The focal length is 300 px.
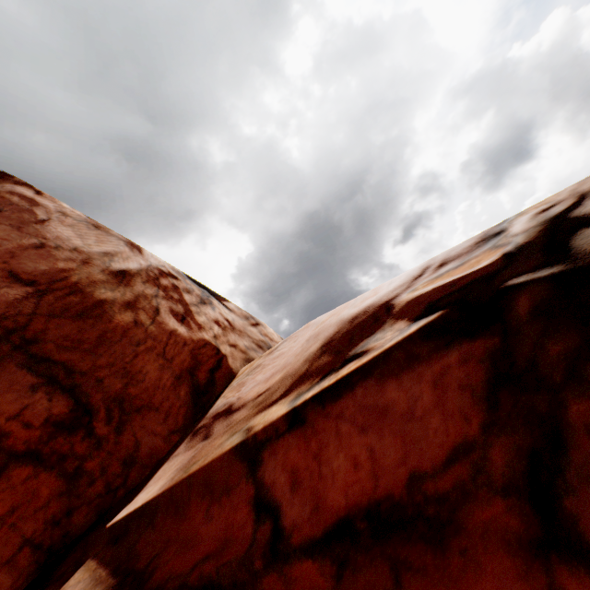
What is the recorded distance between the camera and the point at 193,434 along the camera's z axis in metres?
5.41

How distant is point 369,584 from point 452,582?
0.62 meters

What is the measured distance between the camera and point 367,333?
3.96 m

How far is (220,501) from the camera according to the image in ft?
10.9

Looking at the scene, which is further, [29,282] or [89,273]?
[89,273]

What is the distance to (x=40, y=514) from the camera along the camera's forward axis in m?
4.26

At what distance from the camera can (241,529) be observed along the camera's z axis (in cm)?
304

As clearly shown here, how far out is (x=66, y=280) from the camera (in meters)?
5.48

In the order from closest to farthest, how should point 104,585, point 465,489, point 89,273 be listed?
point 465,489 → point 104,585 → point 89,273

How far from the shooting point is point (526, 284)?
2.54 m

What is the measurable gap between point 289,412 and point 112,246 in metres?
5.98

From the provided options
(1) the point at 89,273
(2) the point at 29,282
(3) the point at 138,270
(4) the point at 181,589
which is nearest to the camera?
(4) the point at 181,589

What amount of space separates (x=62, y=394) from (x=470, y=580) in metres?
5.59

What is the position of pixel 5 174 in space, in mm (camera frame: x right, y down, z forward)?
(-6599, -2738, 6715)

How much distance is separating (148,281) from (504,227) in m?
7.02

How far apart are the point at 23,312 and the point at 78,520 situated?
3.31 metres

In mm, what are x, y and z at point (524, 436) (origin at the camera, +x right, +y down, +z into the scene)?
(1735, 1072, 2234)

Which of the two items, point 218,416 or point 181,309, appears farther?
point 181,309

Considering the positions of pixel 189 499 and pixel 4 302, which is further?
pixel 4 302

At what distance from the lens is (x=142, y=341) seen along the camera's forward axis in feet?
19.8

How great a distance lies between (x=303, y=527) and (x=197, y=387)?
14.1 ft

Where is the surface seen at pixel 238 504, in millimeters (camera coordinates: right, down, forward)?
(-613, 2266, 3188)

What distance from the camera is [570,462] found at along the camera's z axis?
6.72ft
